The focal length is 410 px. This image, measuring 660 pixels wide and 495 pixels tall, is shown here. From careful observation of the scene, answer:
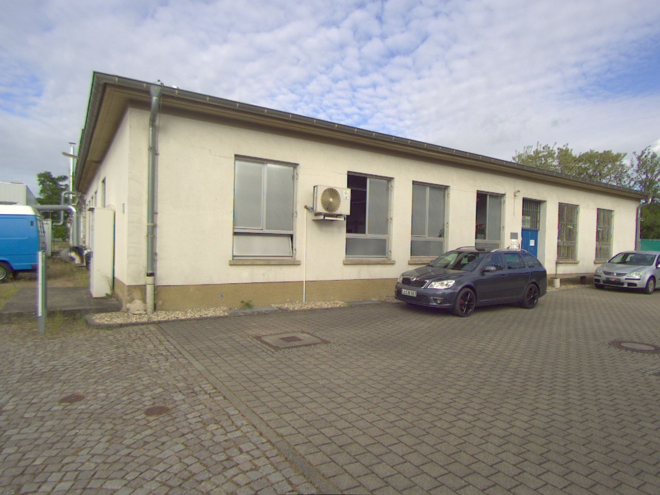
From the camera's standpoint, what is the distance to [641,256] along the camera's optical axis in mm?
16454

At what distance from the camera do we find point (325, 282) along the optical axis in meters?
10.3

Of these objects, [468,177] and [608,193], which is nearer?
[468,177]

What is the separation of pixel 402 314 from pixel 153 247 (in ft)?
17.2

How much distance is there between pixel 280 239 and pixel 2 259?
10.0 metres

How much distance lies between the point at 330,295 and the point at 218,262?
9.99ft

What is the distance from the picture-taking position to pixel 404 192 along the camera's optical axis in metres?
11.7

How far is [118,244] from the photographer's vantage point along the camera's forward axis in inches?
330

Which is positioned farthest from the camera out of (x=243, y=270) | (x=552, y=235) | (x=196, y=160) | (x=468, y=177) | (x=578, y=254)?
(x=578, y=254)

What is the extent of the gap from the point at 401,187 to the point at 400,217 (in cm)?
83

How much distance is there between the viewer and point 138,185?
25.8ft

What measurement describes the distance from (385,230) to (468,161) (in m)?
4.03

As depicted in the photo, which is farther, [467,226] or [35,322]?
[467,226]

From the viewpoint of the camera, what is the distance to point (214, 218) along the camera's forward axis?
8.71 m

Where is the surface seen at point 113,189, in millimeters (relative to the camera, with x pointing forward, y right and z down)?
(9181, -4904, -1268)

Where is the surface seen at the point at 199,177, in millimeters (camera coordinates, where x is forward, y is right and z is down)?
(8484, -2744, -1415)

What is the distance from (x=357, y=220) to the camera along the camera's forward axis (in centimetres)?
1763

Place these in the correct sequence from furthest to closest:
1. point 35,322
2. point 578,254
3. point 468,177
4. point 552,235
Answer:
1. point 578,254
2. point 552,235
3. point 468,177
4. point 35,322

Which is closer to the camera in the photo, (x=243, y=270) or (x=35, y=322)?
(x=35, y=322)

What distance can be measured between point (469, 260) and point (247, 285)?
19.3 ft

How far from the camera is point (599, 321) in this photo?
8.50 m

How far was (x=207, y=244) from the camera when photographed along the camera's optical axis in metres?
8.66

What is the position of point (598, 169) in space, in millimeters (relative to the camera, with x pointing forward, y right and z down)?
(48996, 32154, -8974)
